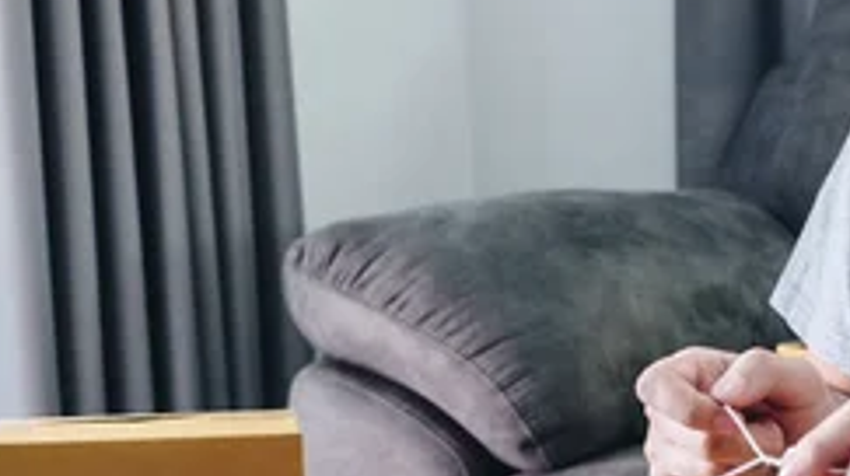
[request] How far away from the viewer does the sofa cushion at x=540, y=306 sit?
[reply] 2.723 meters or so.
